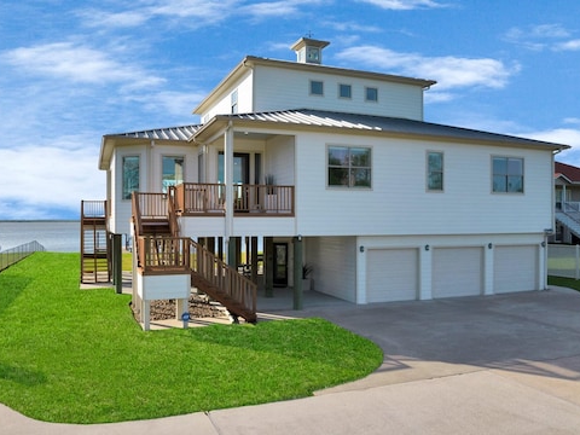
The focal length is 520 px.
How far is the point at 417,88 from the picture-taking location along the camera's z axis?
20519 millimetres

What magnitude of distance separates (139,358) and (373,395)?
14.1 feet

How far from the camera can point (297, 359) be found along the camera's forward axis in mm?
9462

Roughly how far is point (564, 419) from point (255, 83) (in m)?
14.2

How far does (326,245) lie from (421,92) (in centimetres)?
753

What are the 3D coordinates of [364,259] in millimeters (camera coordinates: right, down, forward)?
(2270, 1272, 15977)

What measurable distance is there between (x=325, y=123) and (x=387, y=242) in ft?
13.8

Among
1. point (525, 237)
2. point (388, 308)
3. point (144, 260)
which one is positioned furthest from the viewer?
point (525, 237)

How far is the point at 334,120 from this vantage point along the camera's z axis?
16228mm

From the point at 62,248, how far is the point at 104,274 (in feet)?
139

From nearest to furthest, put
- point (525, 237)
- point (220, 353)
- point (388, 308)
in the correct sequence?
point (220, 353) → point (388, 308) → point (525, 237)

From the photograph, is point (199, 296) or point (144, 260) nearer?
point (144, 260)

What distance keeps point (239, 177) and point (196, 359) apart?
9301 mm

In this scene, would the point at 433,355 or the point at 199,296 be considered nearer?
the point at 433,355

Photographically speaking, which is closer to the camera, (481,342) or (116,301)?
(481,342)

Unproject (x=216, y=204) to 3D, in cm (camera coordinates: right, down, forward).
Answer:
(-208, -36, 1483)

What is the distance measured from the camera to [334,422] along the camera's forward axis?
6.80 metres

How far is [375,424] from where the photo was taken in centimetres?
673

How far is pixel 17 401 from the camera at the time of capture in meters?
7.36

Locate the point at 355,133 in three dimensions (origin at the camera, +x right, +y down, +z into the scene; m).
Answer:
(1.93, -2.47, 15.35)

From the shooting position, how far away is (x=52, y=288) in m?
19.8

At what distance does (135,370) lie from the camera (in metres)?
8.73

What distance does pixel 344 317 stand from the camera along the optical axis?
1379cm
